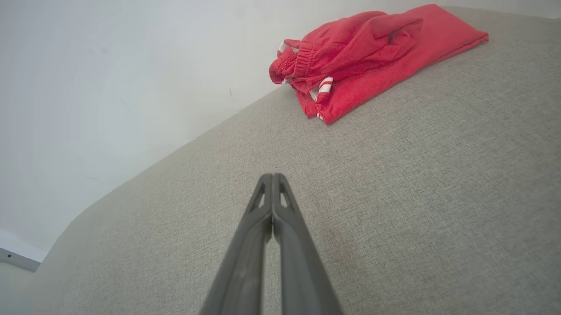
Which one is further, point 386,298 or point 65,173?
point 65,173

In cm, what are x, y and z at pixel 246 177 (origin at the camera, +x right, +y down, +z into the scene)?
(-3.8, 2.3, 24.7)

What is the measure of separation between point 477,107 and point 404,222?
118 mm

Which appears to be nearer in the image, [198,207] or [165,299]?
[165,299]

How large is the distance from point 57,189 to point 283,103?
0.84 m

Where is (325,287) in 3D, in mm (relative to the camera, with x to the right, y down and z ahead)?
(11, 32, 52)

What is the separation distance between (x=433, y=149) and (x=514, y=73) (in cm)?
10.7

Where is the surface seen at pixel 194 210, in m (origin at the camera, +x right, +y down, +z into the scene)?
(-0.100, 0.063, 0.253)

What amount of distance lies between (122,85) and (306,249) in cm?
63.4

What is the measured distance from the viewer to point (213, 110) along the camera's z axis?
1.905ft

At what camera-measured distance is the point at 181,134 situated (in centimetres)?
61.2

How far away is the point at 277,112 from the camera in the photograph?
320 millimetres

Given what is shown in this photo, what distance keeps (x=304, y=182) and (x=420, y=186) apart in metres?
0.09

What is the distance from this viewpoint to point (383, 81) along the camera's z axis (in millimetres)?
230

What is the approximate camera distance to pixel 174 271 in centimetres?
21.2

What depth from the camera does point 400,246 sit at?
136mm

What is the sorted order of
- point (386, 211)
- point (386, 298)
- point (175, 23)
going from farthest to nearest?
point (175, 23)
point (386, 211)
point (386, 298)

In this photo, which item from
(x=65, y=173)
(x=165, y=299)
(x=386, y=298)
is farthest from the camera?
(x=65, y=173)

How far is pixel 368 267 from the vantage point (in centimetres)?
13.7

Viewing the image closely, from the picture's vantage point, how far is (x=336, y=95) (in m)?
0.24

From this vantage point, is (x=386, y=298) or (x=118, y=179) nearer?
(x=386, y=298)

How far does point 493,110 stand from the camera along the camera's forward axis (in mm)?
161

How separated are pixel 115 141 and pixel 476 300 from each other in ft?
2.51
